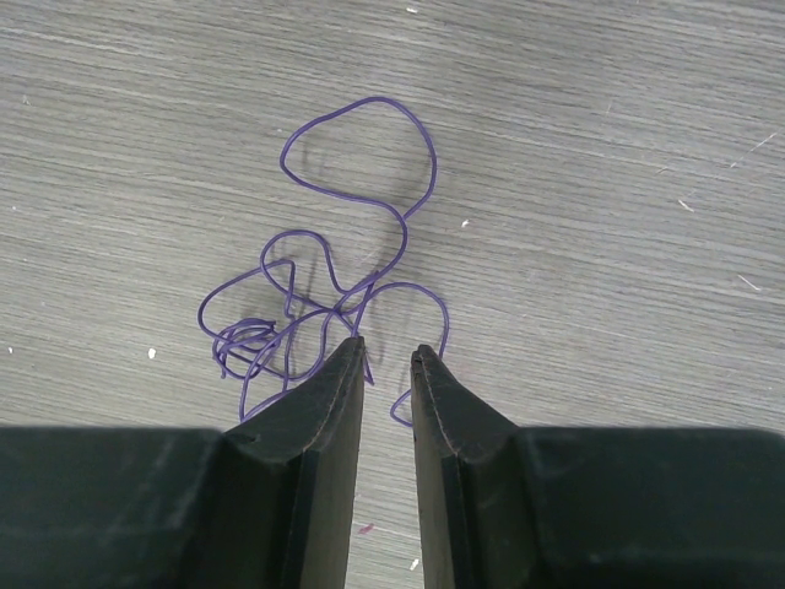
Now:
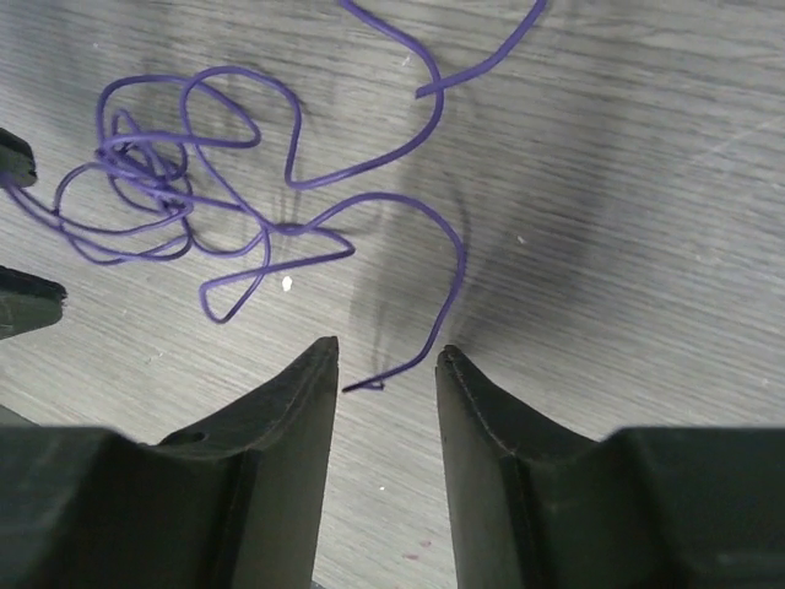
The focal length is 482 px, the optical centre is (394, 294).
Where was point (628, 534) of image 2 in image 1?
on the gripper
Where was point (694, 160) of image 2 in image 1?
[362, 260]
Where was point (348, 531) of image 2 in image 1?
hidden
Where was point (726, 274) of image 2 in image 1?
[389, 312]
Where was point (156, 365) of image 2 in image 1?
hidden
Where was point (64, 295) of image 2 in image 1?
moved
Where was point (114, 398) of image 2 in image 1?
out of view
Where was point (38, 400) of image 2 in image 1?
out of view
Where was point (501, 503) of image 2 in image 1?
on the gripper
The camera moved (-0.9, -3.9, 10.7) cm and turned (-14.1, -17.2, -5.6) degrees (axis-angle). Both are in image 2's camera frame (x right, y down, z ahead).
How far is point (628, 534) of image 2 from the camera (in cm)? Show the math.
Match in image 1: it moves with the camera, so can't triangulate
Depth by eye ≈ 3.4 cm
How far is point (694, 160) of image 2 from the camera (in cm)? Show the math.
Match in image 1: (362, 260)
Lens distortion: small
Corrected for the turn = (362, 260) rotated by (14.1, 17.2, 5.6) degrees = (522, 137)
Disparity in x = 522 − 694 = -172 px
Pixels from centre = 522 − 394 = 128 px
Depth = (focal length × move right − pixels from centre × move ahead) ÷ disparity = (482 × (-0.9) − 128 × 10.7) ÷ (-172) = (-433.8 − 1369.6) ÷ (-172) = -1803.4 ÷ (-172) = 10.5 cm
